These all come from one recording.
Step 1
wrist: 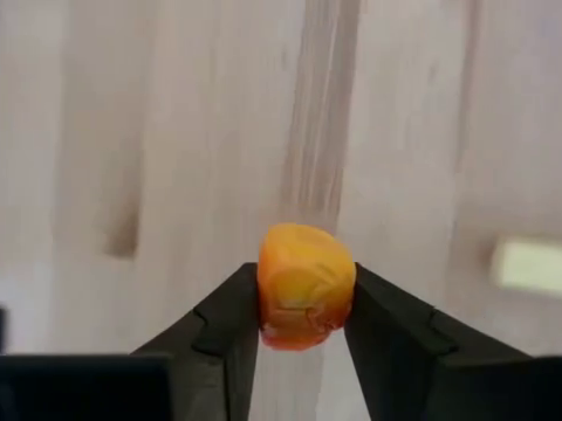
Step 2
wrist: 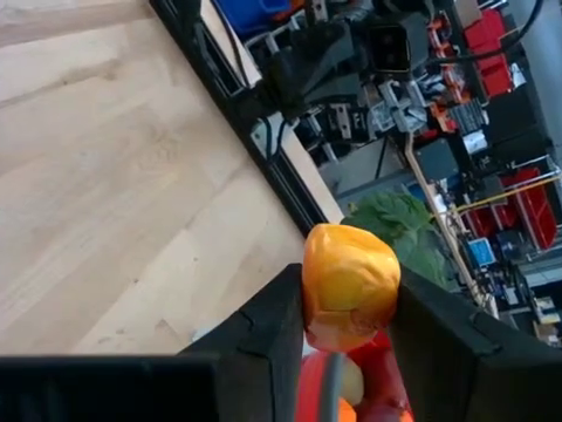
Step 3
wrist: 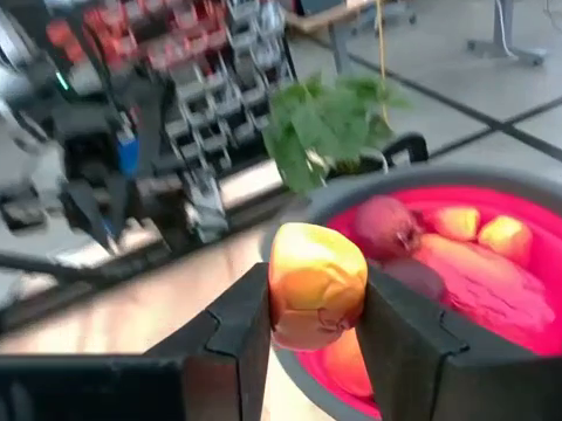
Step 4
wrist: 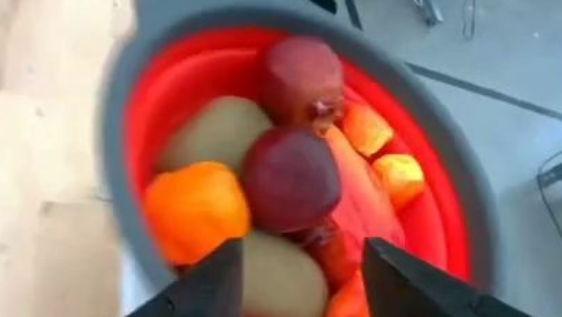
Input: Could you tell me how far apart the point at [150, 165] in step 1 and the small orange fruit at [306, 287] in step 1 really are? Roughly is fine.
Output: Approx. 110mm
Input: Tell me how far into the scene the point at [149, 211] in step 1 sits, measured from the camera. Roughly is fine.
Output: Approx. 169mm
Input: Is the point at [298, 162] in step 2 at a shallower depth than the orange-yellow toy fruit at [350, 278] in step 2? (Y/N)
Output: N
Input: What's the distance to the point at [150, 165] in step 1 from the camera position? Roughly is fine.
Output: Approx. 168mm
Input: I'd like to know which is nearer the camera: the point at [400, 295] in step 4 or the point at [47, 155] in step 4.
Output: The point at [400, 295] in step 4
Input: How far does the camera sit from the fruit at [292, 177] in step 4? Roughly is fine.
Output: Approx. 183mm
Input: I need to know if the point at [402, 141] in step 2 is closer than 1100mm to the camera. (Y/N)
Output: N
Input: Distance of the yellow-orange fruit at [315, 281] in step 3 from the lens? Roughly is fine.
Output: Approx. 89mm
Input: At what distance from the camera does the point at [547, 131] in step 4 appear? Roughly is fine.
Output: Approx. 2990mm
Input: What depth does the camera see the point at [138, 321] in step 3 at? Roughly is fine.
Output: Approx. 566mm
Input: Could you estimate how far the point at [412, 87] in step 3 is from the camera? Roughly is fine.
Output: Approx. 2832mm
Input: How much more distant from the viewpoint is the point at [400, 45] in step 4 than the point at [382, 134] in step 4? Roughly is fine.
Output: Approx. 2322mm
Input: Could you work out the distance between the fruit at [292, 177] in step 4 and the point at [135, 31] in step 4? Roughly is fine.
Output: Approx. 84mm
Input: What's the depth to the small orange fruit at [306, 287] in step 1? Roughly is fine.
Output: Approx. 88mm
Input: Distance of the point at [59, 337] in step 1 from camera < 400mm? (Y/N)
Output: Y
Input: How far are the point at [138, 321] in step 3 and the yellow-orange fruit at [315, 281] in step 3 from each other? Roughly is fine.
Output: Approx. 549mm
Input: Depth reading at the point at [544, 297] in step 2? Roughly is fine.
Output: Approx. 5053mm
